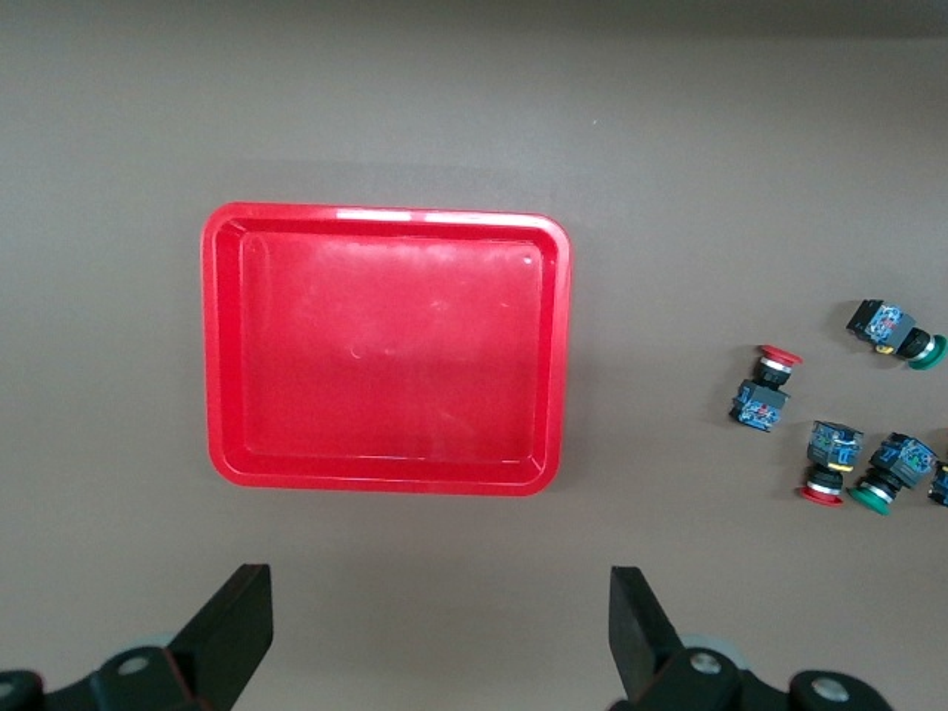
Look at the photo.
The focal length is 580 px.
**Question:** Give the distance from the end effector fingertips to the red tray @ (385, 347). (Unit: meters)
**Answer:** about 0.405 m

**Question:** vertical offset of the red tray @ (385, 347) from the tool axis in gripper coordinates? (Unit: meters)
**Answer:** 0.042 m up

